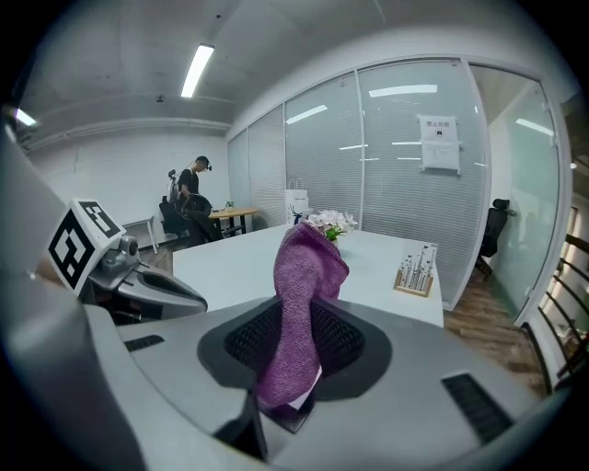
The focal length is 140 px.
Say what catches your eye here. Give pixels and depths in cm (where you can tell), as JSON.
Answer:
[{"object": "cloth", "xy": [299, 304], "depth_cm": 10.1}, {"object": "person", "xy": [195, 189]}]

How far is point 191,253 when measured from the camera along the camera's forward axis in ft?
1.958

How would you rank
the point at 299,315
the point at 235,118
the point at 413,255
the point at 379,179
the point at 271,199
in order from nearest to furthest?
the point at 299,315 → the point at 413,255 → the point at 379,179 → the point at 271,199 → the point at 235,118

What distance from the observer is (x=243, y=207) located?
3.174m

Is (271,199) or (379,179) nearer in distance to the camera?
(379,179)

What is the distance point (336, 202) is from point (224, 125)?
12.567 feet

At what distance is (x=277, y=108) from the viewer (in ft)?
6.106

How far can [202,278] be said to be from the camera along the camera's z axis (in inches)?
16.00

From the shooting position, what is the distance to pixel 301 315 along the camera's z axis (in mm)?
98

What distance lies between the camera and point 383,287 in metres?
0.352

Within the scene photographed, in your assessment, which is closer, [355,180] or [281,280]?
[281,280]

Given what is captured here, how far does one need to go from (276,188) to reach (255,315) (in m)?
2.364

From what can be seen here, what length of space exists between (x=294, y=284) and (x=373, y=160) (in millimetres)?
1458

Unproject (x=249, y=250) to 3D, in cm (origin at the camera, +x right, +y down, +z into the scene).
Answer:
(-22.3, 9.2, 64.1)

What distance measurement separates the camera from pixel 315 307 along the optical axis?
0.096m

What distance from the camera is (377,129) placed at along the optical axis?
1.030 metres

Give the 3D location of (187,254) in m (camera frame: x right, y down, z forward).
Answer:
(-0.546, 0.115, 0.587)

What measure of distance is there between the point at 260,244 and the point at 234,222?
7.017 ft
